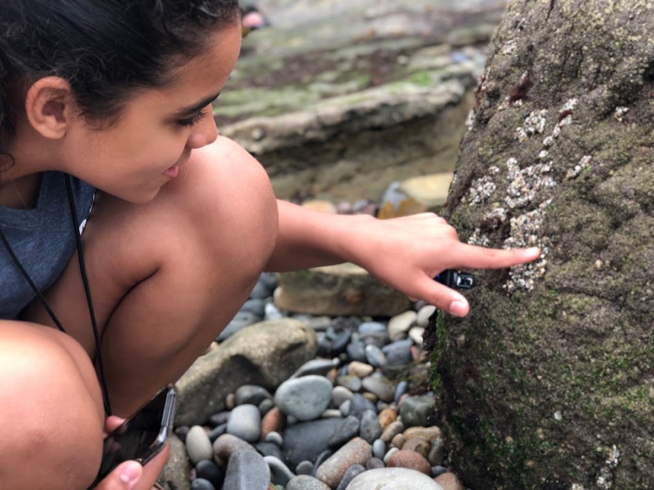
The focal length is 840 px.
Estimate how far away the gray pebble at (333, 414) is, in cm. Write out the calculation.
Edge pixels: (320, 416), (342, 414)
Physical size ≈ 6.4 cm
Size in the image = √((342 − 320)² + (416 − 414)²) = 22 px
Distance from the camera = focal length × physical size ÷ size in the image = 840 × 6.4 ÷ 22 = 244.4 cm
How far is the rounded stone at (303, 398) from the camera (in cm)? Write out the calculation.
Edge pixels: (274, 397), (331, 397)
Physical size ≈ 16.7 cm
Size in the image = 331 − 274 = 57 px
Distance from the camera = focal length × physical size ÷ size in the image = 840 × 16.7 ÷ 57 = 246.1 cm
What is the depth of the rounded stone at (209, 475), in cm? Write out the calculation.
Edge pixels: (215, 462), (215, 489)
Physical size ≈ 7.2 cm
Size in the image = 489 − 462 = 27 px
Distance from the camera = focal length × physical size ÷ size in the image = 840 × 7.2 ÷ 27 = 224.0 cm
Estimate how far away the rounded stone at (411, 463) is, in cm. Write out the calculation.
Edge pixels: (386, 459), (431, 469)
Physical size ≈ 11.3 cm
Size in the image = √((431 − 386)² + (469 − 459)²) = 46 px
Distance from the camera = focal length × physical size ÷ size in the image = 840 × 11.3 ÷ 46 = 206.3 cm
